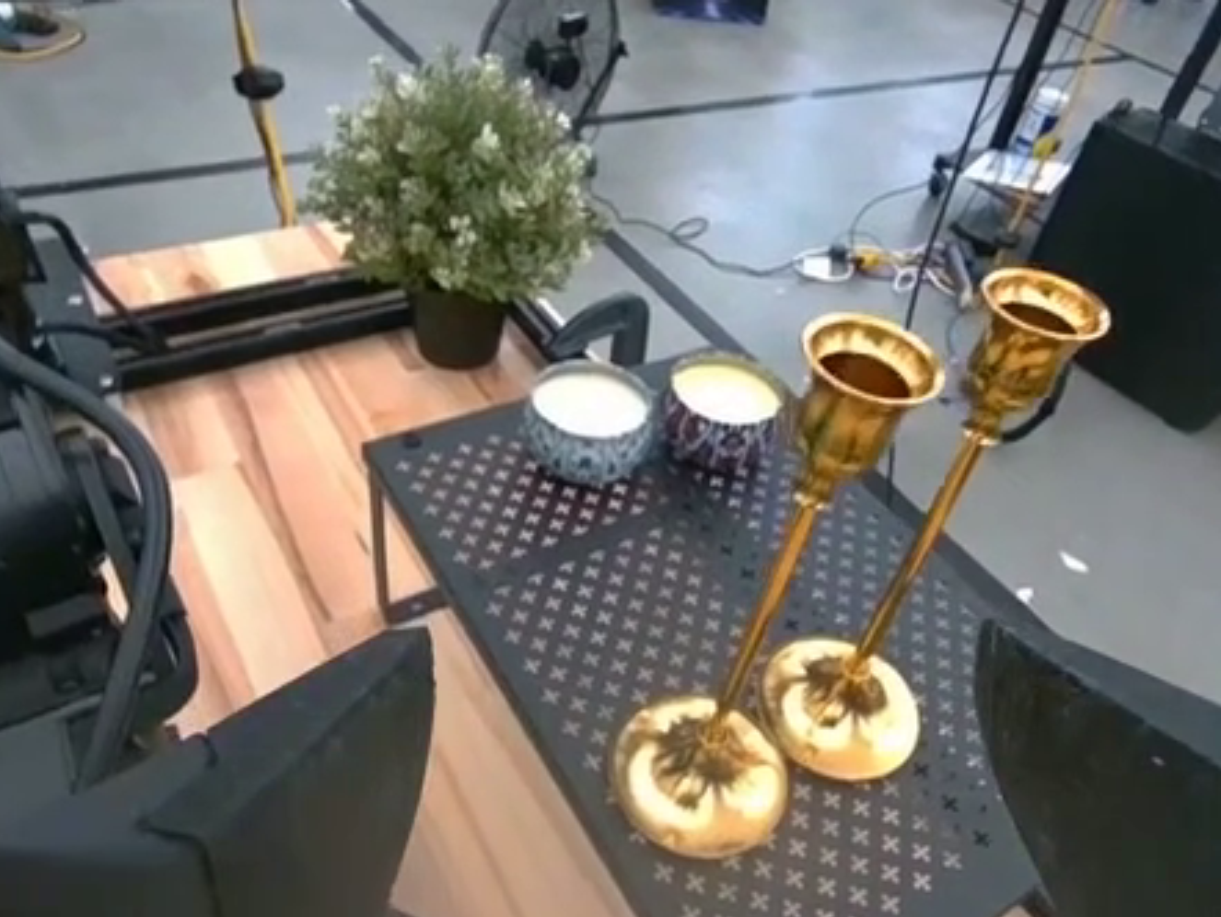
If I'm looking into the lens and want the potted plant moved next to the shiny brass candlestick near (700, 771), do I move it to my left or right?
Left
When the wrist drifts left in the image from above the shiny brass candlestick, is it going toward or away from the potted plant?
Toward
